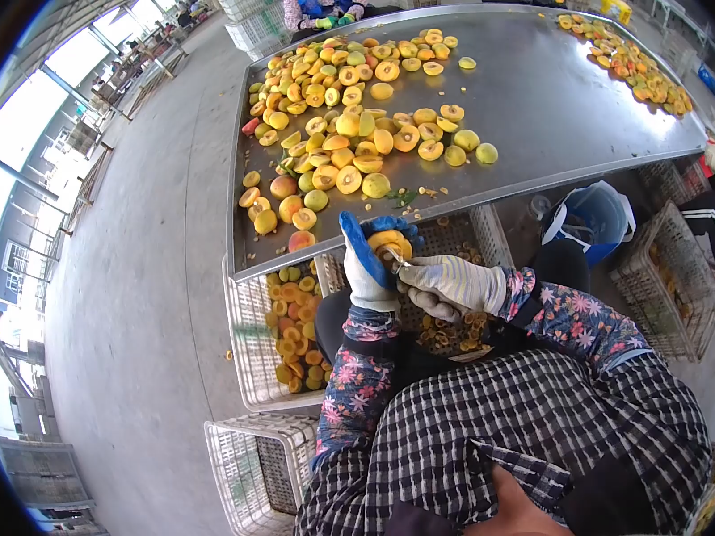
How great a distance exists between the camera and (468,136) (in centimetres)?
58.1

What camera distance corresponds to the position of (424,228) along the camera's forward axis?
3.406 ft

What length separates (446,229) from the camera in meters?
0.99

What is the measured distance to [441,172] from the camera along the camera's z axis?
61.2 cm

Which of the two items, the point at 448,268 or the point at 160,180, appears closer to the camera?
the point at 448,268

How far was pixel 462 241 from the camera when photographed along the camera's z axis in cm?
96.4

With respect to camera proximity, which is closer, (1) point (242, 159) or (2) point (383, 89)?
(2) point (383, 89)

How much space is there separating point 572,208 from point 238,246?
1.13 meters

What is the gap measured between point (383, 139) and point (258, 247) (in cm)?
42.0

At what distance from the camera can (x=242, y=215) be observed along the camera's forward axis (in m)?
0.72

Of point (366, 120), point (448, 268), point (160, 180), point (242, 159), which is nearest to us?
point (448, 268)

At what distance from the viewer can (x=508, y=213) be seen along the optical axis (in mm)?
917

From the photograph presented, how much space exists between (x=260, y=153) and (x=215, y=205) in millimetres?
766

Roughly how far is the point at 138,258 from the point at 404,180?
2.17 metres

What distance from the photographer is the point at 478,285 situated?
1.027 ft

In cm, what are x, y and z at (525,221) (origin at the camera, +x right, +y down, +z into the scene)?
(58.4, -16.6, 83.1)

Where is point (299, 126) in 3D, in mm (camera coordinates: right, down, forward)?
(-198, -472, 826)

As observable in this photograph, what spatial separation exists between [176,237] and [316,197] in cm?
140.4

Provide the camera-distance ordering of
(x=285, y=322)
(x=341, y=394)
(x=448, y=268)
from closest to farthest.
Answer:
(x=448, y=268), (x=341, y=394), (x=285, y=322)

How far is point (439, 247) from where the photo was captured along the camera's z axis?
3.233 feet

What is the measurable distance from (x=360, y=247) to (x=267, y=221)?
1.301ft

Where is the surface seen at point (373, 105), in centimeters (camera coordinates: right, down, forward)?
(4.5, -52.2, 77.1)
